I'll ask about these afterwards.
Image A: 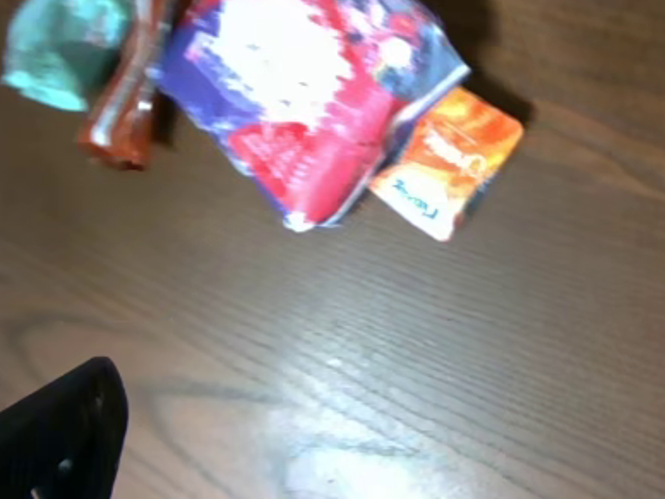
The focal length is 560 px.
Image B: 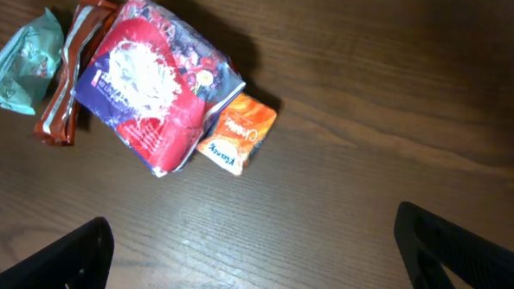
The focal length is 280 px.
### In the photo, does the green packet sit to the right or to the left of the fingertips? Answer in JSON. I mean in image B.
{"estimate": "left"}

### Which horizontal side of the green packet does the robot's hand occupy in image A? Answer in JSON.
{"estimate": "right"}

